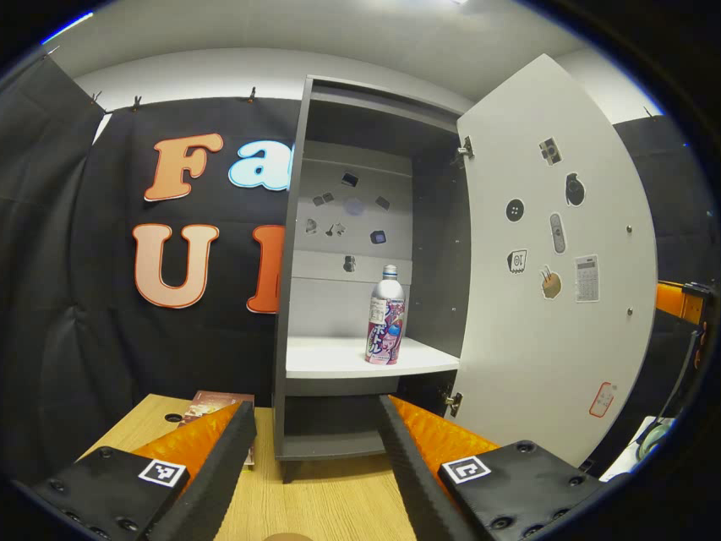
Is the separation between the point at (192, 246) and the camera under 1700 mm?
yes
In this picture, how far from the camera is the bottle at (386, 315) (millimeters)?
477
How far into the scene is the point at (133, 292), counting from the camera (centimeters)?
66.4
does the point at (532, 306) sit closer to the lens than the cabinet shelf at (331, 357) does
yes
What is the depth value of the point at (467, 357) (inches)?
18.5
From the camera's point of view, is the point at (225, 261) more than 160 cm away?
no
